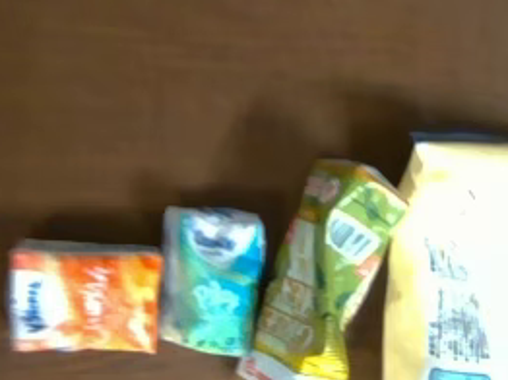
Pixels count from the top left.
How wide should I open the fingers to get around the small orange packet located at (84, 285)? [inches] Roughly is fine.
Around 3 inches
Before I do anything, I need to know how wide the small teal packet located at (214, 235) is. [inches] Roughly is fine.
Around 2 inches
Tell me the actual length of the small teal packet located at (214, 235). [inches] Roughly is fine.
Around 3 inches
